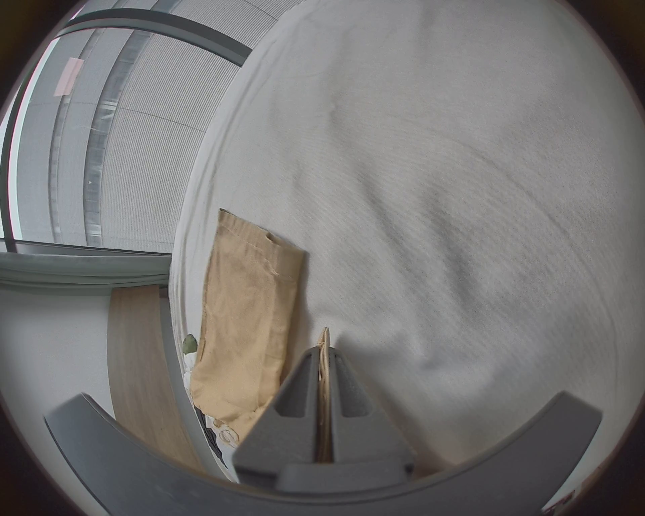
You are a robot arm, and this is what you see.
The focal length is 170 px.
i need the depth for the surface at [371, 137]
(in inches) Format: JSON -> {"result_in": 3.8}
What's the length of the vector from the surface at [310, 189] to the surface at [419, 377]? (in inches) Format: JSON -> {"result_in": 5.6}
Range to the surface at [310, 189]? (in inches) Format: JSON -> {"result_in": 5.1}
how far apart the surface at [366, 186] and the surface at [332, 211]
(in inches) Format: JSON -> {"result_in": 1.1}
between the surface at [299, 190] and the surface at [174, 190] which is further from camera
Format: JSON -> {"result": "surface at [174, 190]"}
